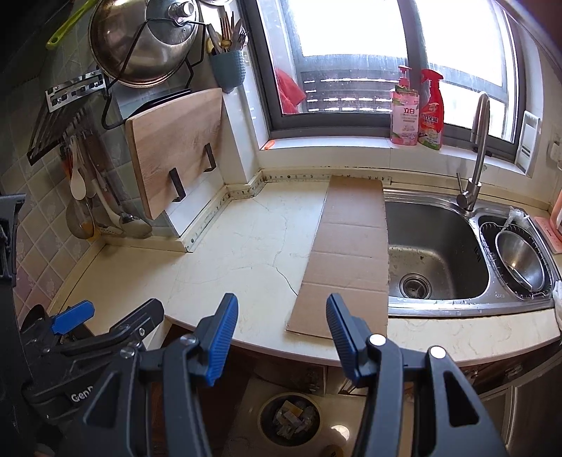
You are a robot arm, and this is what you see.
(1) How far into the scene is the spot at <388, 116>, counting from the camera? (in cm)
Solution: 60.4 cm
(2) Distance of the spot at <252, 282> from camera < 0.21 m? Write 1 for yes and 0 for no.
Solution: 0
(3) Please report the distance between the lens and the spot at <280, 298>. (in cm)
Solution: 38.9 cm
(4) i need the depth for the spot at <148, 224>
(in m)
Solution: 0.514 m
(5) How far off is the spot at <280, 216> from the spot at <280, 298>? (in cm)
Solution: 25.6 cm
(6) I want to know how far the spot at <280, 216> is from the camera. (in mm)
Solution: 578 mm
